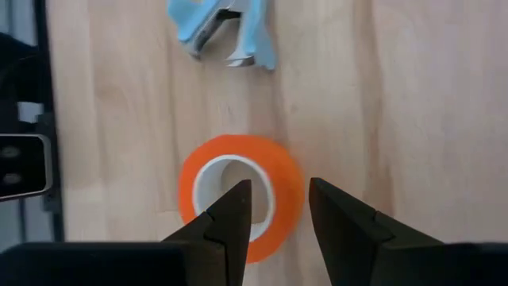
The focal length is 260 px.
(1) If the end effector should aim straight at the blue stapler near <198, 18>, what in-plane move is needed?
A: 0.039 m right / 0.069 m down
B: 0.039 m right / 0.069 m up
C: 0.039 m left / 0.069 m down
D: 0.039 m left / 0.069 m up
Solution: D
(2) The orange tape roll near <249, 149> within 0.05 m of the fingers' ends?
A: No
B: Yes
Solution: B
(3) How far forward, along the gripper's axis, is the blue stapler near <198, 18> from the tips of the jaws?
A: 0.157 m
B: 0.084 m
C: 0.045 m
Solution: C
